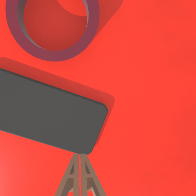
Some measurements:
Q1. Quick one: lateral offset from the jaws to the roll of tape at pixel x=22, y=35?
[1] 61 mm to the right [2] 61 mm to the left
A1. [2] 61 mm to the left

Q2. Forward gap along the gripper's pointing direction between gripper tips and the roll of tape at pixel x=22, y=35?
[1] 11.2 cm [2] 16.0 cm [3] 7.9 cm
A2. [3] 7.9 cm

